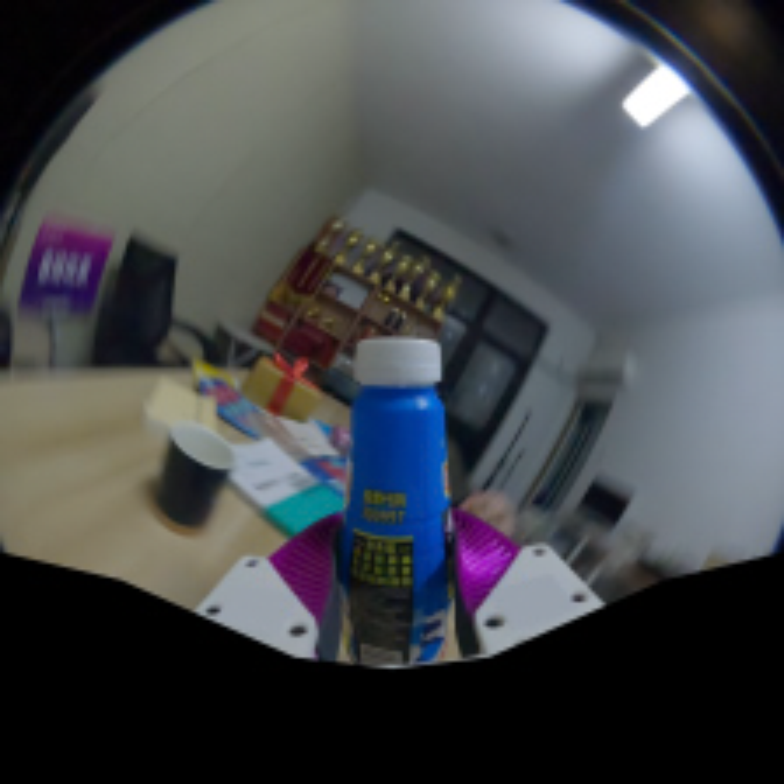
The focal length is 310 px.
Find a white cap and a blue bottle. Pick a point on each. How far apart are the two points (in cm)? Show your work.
White cap: pixel (379, 362), depth ≈ 10.0 cm
Blue bottle: pixel (393, 572), depth ≈ 9.4 cm
Difference across the image ≈ 7.3 cm
Depth difference = 10.0 − 9.4 = 0.6 cm
Straight-line distance = √(difference across the image² + depth difference²) = √(7.3² + 0.6²) = 7.3 cm
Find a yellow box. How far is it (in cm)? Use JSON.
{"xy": [264, 386], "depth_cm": 77.9}
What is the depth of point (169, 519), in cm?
24.4
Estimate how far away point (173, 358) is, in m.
1.54
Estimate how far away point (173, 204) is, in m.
1.12
